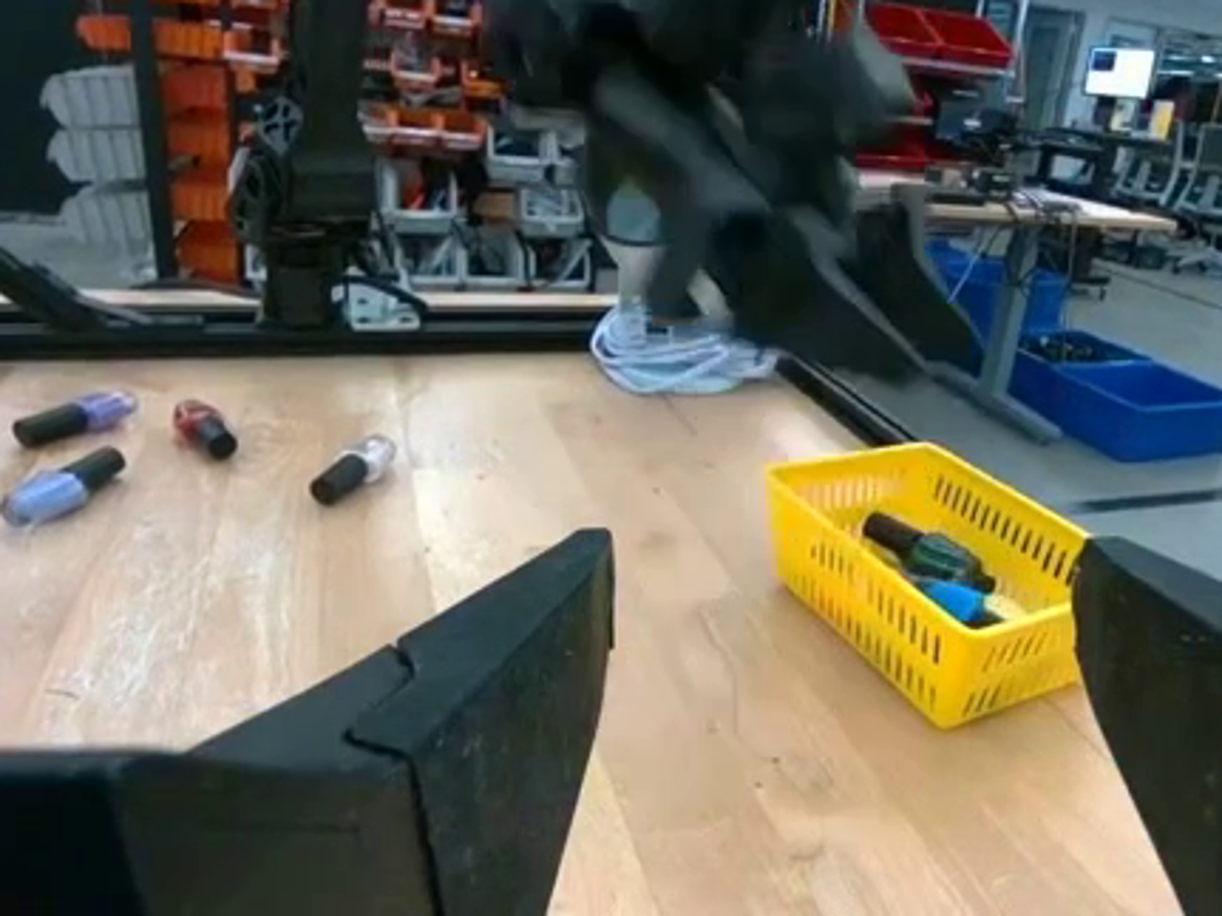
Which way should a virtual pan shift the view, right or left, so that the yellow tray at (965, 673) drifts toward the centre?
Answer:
right
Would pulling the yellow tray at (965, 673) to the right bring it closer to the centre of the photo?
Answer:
no
